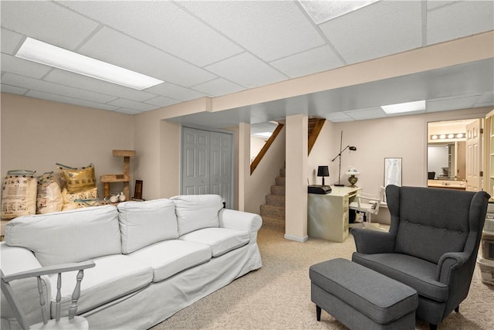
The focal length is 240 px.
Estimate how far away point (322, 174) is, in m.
5.023
